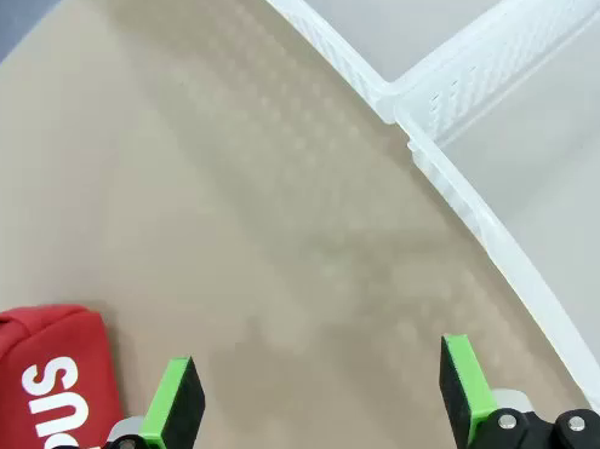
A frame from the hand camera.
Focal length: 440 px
For point <510, 369> versus point <154, 220>, the deeper object is point <154, 220>.
In this image, the depth of point <215, 318> is roughly 25.6 cm.
The segment joining point <316, 206> and the pouch located at <26, 378> has a length of 19.8 cm.
